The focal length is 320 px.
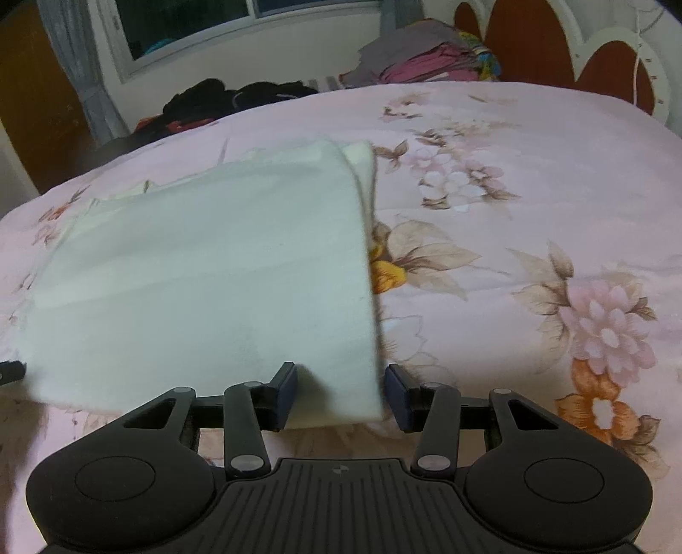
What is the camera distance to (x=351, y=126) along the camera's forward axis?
350 millimetres

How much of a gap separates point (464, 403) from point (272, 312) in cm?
13.2

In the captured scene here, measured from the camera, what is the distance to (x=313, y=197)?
25.5 centimetres

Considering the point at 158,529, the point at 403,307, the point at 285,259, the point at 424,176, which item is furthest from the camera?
the point at 424,176

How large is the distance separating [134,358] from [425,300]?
19.6cm

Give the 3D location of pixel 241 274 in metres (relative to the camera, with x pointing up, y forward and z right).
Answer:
(0.014, 0.213, -0.068)

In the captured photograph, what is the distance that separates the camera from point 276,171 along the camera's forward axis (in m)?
0.29

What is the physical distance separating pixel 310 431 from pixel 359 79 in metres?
1.60

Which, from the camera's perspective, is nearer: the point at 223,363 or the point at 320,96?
the point at 223,363

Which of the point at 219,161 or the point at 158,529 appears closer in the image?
the point at 158,529

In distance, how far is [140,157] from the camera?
41.5 centimetres

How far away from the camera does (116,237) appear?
0.27m

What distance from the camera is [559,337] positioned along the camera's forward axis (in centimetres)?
15.5

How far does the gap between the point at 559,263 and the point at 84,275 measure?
0.42 m

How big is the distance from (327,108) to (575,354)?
0.42 m

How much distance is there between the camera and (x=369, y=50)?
1242mm

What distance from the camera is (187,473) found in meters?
0.05

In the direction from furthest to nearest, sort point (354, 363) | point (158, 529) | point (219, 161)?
point (219, 161) → point (354, 363) → point (158, 529)

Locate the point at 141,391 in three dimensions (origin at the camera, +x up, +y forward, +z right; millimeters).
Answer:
(-61, 164, -125)

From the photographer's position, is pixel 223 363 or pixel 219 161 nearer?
pixel 223 363

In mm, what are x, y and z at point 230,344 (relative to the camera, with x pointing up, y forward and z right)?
(-30, 179, -65)

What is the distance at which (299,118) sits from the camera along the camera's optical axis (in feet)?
1.26

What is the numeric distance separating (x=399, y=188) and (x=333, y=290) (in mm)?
130
